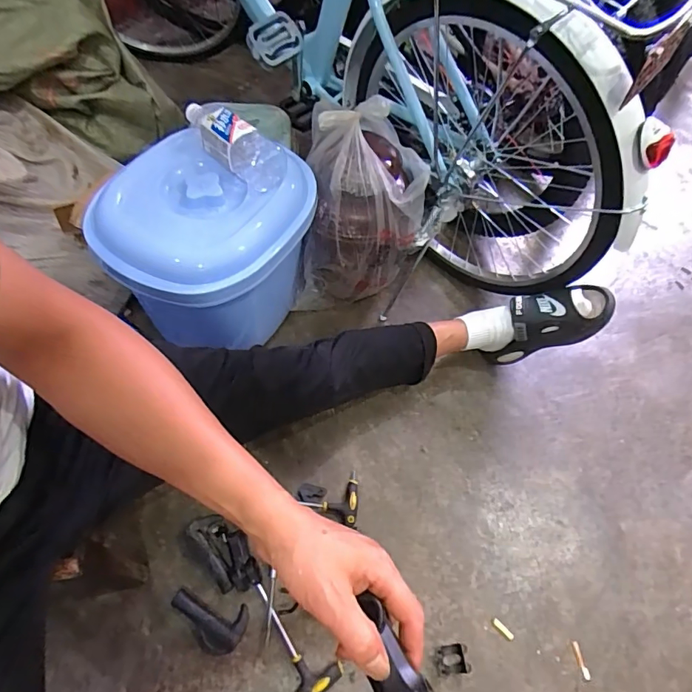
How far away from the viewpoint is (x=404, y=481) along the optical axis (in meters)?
0.863

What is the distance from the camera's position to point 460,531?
2.711ft

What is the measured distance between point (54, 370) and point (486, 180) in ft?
2.564

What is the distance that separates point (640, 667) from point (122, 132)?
1.474 metres

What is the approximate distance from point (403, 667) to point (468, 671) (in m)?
0.499

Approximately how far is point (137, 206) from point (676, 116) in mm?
1733

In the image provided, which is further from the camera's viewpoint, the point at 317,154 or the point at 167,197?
the point at 317,154

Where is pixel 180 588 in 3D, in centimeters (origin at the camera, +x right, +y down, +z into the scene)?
(-26.6, 38.9, 74.5)

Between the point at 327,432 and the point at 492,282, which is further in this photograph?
the point at 492,282

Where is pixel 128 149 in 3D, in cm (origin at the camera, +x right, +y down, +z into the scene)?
(-52.8, -47.6, 112.5)

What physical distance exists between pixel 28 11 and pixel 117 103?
210 mm

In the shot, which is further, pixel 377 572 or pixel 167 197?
pixel 167 197

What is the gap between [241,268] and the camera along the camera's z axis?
70.5 centimetres

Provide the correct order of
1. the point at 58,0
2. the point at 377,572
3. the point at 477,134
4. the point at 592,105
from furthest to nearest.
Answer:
the point at 58,0 > the point at 477,134 > the point at 592,105 > the point at 377,572

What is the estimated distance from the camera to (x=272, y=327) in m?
0.973

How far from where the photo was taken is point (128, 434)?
37.1cm

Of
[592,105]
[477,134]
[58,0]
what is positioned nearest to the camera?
[592,105]

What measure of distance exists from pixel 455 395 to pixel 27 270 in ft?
2.591

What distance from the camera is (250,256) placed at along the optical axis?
2.361ft

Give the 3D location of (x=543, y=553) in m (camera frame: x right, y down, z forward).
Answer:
(0.350, 0.367, 0.821)

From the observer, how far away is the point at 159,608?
2.393ft

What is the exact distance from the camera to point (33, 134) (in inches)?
39.76

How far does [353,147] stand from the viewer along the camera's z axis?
796 millimetres
